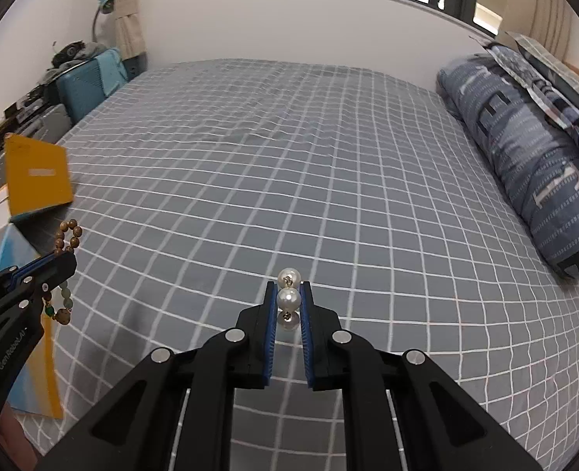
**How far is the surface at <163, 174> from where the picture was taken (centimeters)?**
Depth: 39.8 cm.

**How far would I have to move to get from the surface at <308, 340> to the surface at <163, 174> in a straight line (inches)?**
approx 17.0 in

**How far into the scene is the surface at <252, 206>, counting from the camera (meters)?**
Close to 0.350 m.

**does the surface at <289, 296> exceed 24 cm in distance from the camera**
No.

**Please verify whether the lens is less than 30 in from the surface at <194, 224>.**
Yes.

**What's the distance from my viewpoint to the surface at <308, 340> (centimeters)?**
7.6 cm or so.

